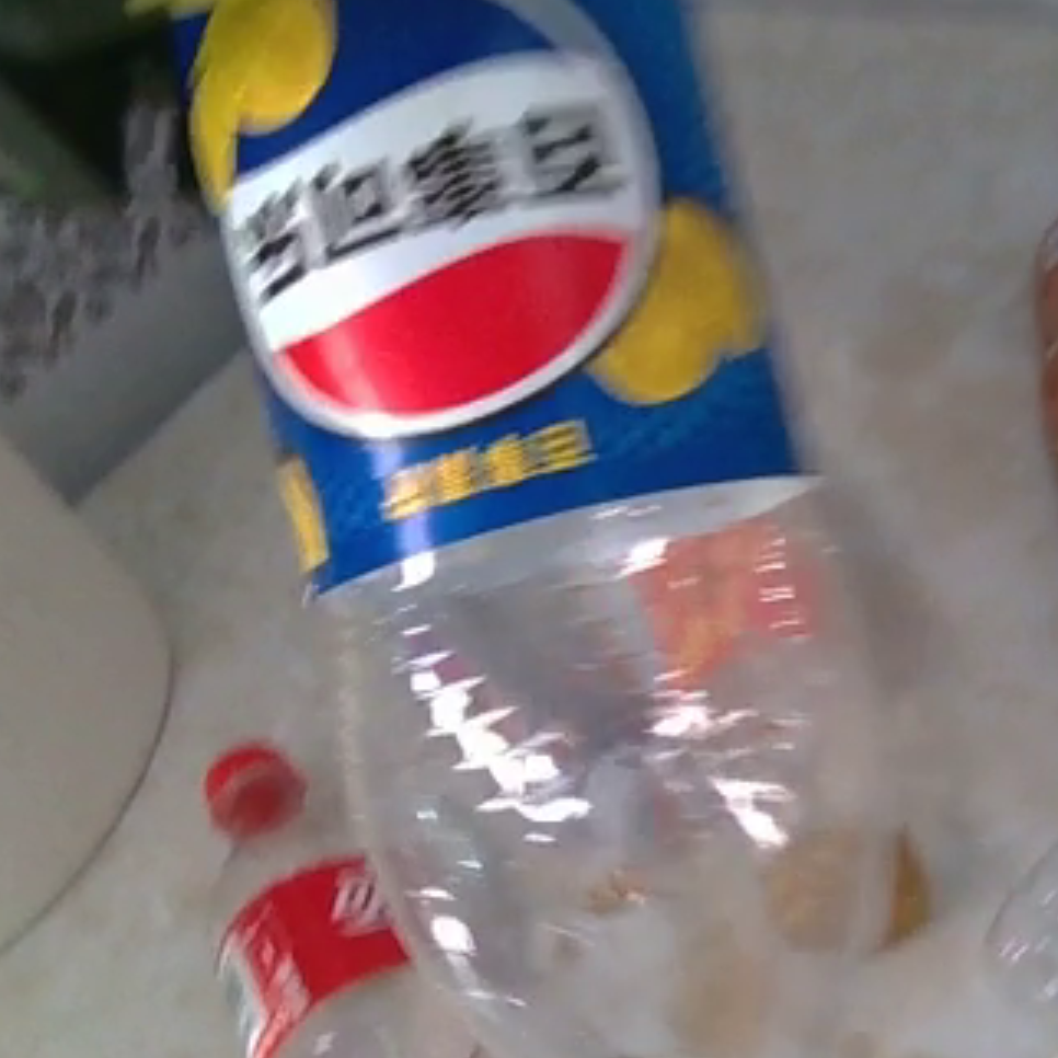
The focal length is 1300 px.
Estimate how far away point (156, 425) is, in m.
0.72
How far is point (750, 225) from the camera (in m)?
0.57
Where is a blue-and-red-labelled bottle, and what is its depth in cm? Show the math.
Location: (625, 832)
Endpoints: (349, 699), (834, 567)
Apparent span = sqrt((834 - 349)^2 + (699 - 567)^2) = 503 px
Actual span ≈ 5.9 cm
Distance from the camera = focal length * actual span / apparent span = 1300 * 5.9 / 503 = 15.2 cm
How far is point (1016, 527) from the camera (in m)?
0.41
